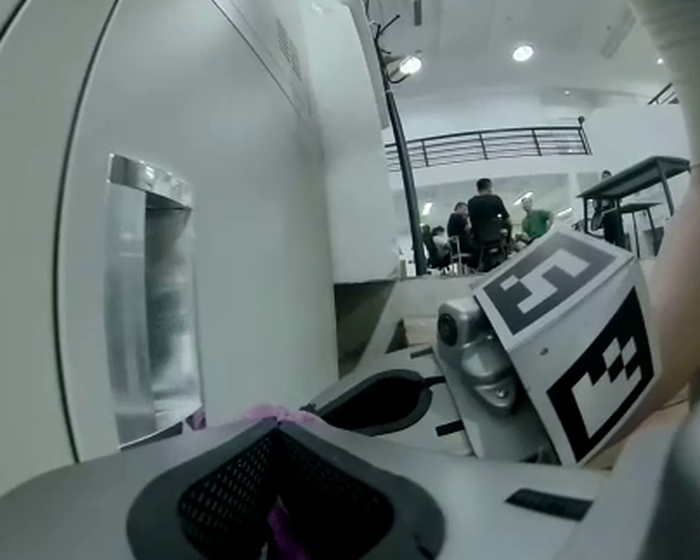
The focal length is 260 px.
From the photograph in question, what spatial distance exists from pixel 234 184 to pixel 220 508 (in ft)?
0.47

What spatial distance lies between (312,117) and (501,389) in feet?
1.13

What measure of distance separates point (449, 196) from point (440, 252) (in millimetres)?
2225

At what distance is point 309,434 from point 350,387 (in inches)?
2.52

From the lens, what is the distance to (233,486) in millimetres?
61

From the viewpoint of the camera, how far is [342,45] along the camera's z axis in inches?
13.45

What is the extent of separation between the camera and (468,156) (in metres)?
5.73

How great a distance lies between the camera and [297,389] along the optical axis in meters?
0.19

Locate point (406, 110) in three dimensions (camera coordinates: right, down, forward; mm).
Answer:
(1424, -3825, 5509)

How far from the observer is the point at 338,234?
337 millimetres

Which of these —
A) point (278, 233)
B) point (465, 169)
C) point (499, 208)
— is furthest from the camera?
point (465, 169)

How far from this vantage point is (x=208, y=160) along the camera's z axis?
0.11 metres

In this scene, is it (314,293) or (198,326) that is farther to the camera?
(314,293)

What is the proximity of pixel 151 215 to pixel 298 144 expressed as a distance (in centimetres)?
20.4

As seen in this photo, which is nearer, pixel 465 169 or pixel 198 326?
pixel 198 326

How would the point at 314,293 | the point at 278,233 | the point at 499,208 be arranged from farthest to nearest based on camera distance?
the point at 499,208 > the point at 314,293 > the point at 278,233

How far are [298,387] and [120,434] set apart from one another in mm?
148

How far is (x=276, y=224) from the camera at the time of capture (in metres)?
0.18

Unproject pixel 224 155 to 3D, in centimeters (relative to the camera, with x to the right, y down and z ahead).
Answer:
(-6.3, -6.7, 11.9)

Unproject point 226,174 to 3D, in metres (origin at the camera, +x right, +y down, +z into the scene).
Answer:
(-0.062, -0.056, 0.119)

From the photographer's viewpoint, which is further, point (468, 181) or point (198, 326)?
point (468, 181)

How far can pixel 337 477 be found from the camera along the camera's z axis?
65mm

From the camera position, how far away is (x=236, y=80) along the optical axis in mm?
134
